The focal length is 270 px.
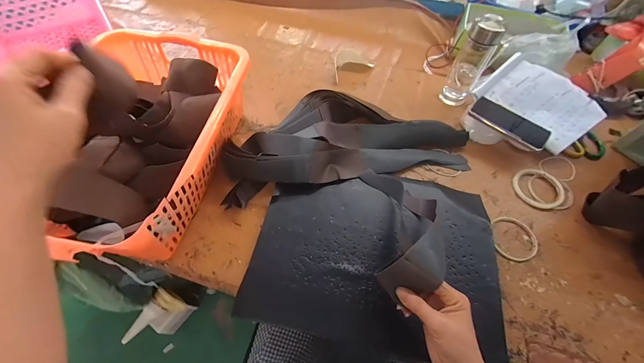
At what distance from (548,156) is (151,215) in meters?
0.779

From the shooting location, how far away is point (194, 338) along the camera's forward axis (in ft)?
3.306

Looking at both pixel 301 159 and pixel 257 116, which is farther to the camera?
pixel 257 116

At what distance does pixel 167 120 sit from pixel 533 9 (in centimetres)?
116.0

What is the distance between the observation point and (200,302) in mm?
1057

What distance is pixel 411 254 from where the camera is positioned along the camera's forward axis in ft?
1.176

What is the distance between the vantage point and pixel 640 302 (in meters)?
0.454

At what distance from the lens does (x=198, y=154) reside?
414 millimetres

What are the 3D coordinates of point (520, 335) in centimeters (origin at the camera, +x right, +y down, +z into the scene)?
(31.1, 24.1, 42.8)

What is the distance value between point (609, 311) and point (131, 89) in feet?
2.566

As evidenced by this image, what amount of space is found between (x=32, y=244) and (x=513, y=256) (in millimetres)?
651

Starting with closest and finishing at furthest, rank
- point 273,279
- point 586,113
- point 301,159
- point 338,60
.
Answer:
1. point 273,279
2. point 301,159
3. point 586,113
4. point 338,60

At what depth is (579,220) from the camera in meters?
0.545

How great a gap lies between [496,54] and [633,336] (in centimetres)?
69.7

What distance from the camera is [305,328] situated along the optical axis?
41.6cm

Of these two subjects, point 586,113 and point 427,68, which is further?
point 427,68

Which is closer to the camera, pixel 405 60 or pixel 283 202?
pixel 283 202

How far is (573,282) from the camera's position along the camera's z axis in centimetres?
47.4

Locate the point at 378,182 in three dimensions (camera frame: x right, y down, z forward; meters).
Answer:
(0.110, 0.002, 0.535)

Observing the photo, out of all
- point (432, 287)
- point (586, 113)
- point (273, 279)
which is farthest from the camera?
point (586, 113)

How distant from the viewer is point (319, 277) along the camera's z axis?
17.75 inches

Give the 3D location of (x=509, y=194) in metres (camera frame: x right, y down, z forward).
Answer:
(0.388, 0.027, 0.564)

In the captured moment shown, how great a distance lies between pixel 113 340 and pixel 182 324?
24.9 cm
